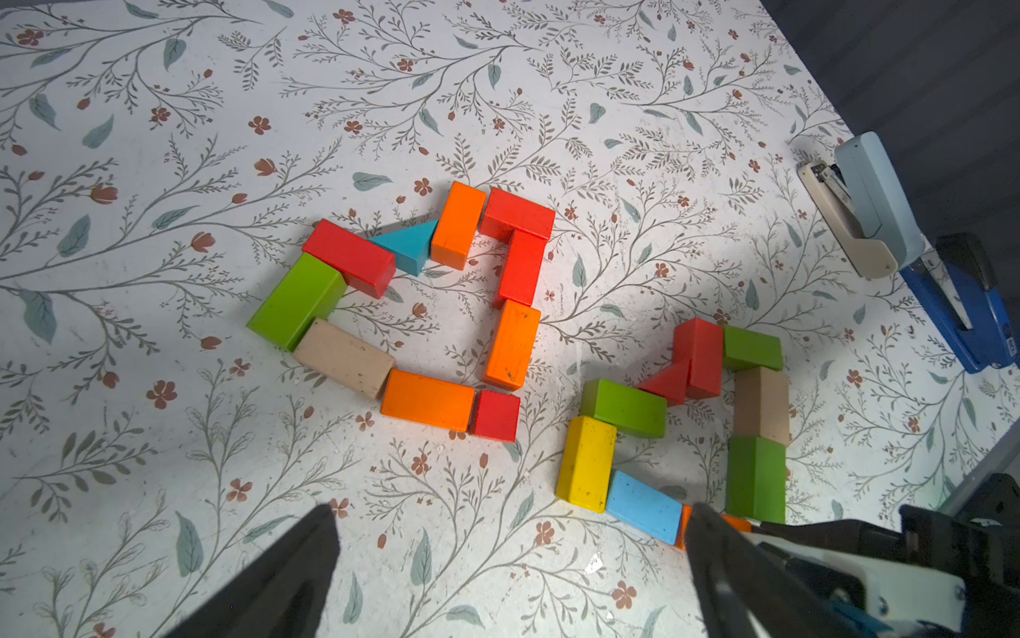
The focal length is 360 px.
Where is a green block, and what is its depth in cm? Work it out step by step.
Pixel: (306, 295)
Edge pixels: (277, 286), (316, 317)
Apparent span = sqrt((316 - 277)^2 + (317 - 286)^2) = 50 px
Real span ≈ 3.3 cm
Depth = focal length * real span / apparent span = 360 * 3.3 / 50 = 23.8 cm
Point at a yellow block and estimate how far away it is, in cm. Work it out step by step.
Pixel: (582, 486)
Edge pixels: (563, 458), (611, 468)
Apparent span = sqrt((611 - 563)^2 + (468 - 458)^2) = 49 px
Real span ≈ 3.5 cm
Depth = focal length * real span / apparent span = 360 * 3.5 / 49 = 25.7 cm
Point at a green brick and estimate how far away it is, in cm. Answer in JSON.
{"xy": [756, 466], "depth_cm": 29.2}
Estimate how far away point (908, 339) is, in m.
0.409
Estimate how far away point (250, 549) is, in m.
0.223
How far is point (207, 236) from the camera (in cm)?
27.0
